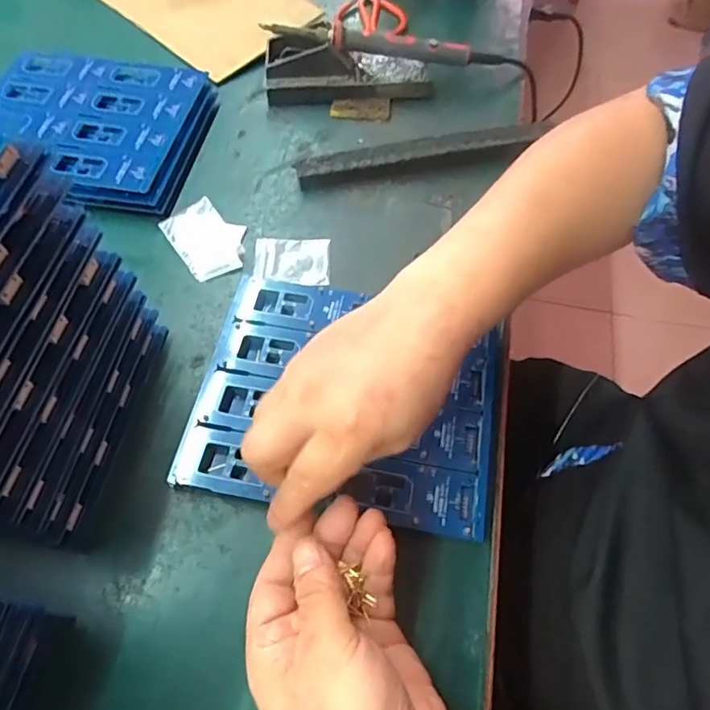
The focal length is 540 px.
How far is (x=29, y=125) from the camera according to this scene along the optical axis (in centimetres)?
47.9

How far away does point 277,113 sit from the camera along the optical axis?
525 mm

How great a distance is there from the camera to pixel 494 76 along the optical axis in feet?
1.793

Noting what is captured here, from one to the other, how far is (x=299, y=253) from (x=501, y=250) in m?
0.196

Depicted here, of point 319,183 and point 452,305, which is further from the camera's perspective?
point 319,183

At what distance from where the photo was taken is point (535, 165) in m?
0.324

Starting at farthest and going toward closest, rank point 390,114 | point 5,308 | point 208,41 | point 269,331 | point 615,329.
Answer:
point 615,329 > point 208,41 > point 390,114 > point 269,331 > point 5,308

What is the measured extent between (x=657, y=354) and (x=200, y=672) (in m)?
0.833

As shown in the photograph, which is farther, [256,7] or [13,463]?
[256,7]

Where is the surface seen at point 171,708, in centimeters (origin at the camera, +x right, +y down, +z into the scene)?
(-9.7, 18.6, 28.5)

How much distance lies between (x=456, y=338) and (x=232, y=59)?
0.459 metres

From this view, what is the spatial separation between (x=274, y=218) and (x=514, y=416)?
0.299 m

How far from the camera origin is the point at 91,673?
291mm

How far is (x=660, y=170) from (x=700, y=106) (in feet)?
0.120

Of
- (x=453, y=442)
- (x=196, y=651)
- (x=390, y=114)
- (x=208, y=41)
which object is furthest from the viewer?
(x=208, y=41)

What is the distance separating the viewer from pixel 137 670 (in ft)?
0.966

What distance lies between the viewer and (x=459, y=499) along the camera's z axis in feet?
1.074

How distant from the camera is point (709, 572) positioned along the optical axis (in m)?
0.266

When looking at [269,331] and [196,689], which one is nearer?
[196,689]

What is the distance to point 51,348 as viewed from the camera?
303 mm

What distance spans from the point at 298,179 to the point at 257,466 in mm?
291

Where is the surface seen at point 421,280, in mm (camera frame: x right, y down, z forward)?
(36, -40, 291)

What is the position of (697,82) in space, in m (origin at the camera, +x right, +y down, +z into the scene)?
(0.193, -0.154, 0.306)
